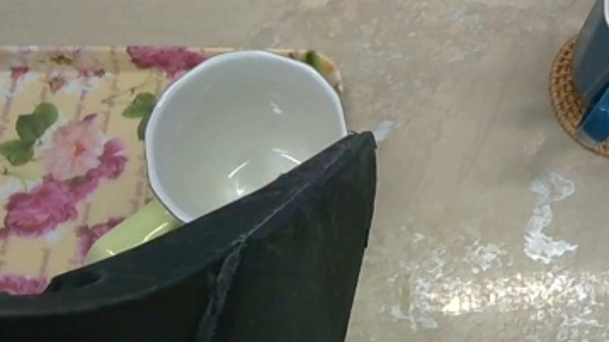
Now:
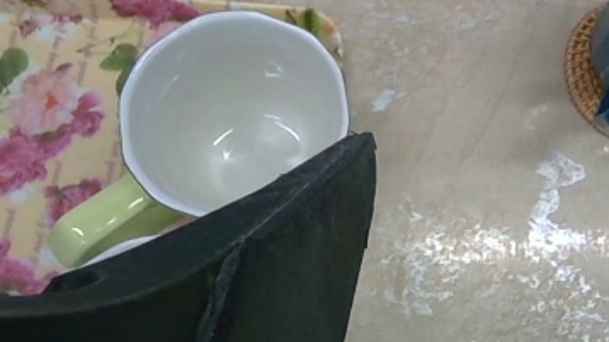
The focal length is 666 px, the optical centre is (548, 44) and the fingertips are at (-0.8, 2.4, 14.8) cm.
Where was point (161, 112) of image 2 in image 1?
[181, 145]
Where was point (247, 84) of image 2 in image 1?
[256, 119]
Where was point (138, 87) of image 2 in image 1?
[160, 123]
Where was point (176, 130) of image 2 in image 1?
[194, 164]
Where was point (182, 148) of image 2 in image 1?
[201, 181]
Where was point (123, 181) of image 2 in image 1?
[146, 210]
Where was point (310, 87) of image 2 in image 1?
[314, 119]
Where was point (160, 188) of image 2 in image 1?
[183, 211]
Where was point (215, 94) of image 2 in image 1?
[228, 129]
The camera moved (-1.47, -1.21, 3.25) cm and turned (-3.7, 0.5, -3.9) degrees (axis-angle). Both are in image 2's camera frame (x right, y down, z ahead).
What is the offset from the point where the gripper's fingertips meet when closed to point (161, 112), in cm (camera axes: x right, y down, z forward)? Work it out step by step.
Same point in image 1: (181, 145)
Lens distortion: small
Without the rotation = (181, 145) rotated by (3.7, -0.5, 3.9) degrees = (171, 77)
Disparity in y = 77 - 112 = -35 px
Pixels from centre = 77 - 44 = 33 px
Depth = (focal length * move down - pixels from centre * move ahead) / disparity = (666 * (-1.21) - 33 * 3.25) / (-35) = (-805.86 - 107.25) / (-35) = -913.11 / (-35) = 26.1 cm
Right of the camera = (x - centre x) * depth / focal length = (161 - 548) * 26.1 / 666 = -15.2 cm
Down from the camera = (y - centre y) * depth / focal length = (112 - 44) * 26.1 / 666 = 2.7 cm
Offset = (right, down, depth) - fingertips = (-15.2, 2.7, 26.1) - (-0.8, 2.4, 14.8) = (-14.4, 0.3, 11.3) cm
Between the fingers? no
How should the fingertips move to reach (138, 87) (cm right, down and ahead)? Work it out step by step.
Same point in image 1: (160, 123)
Lens distortion: small
Without the rotation = (160, 123) rotated by (3.7, -0.5, 3.9) degrees = (151, 53)
Disparity in y = 53 - 87 = -34 px
Pixels from centre = 53 - 44 = 9 px
Depth = (focal length * move down - pixels from centre * move ahead) / disparity = (666 * (-1.21) - 9 * 3.25) / (-34) = (-805.86 - 29.25) / (-34) = -835.11 / (-34) = 24.6 cm
Right of the camera: about -15.3 cm
Down from the camera: about 1.6 cm
Offset = (right, down, depth) - fingertips = (-15.3, 1.6, 24.6) - (-0.8, 2.4, 14.8) = (-14.5, -0.8, 9.8) cm
Between the fingers? no
